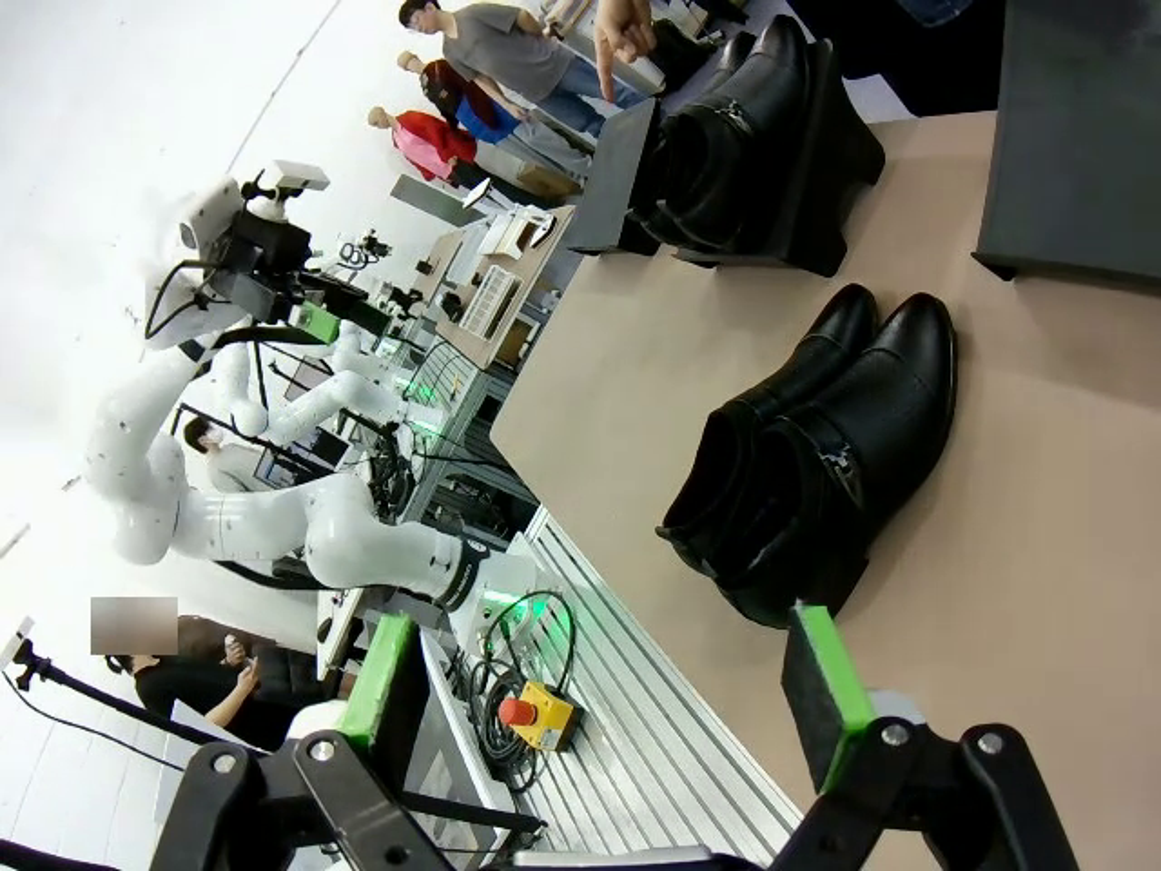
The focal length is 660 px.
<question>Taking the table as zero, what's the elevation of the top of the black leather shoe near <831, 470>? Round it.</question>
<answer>10 cm</answer>
